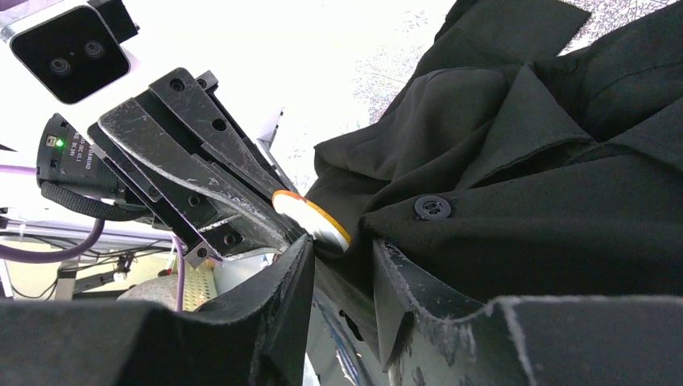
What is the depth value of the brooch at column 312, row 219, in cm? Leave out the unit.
13.6
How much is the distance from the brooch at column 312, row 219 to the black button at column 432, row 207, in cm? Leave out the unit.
4.7
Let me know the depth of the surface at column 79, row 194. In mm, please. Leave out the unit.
251
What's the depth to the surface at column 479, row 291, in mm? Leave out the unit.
123
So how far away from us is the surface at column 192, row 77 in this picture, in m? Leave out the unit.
0.192
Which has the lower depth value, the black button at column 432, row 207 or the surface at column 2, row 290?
black button at column 432, row 207
